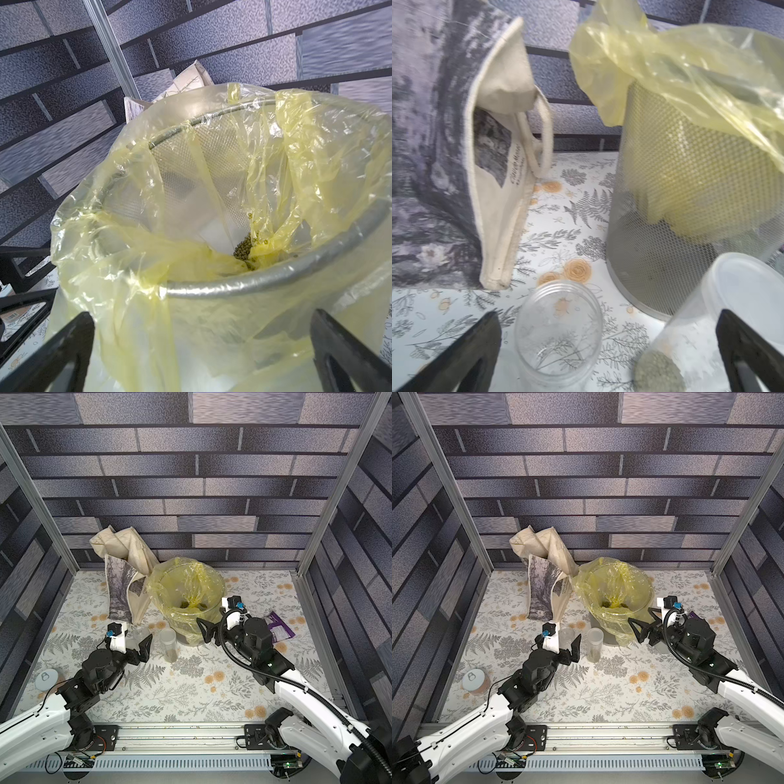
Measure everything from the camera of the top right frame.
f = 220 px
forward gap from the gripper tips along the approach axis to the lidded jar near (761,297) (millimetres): 31
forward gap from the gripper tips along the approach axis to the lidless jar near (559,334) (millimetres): 98
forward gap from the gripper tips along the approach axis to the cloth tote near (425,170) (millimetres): 159
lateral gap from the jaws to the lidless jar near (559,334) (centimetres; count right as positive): -5.4
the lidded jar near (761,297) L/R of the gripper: right
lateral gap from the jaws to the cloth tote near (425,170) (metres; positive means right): -0.193
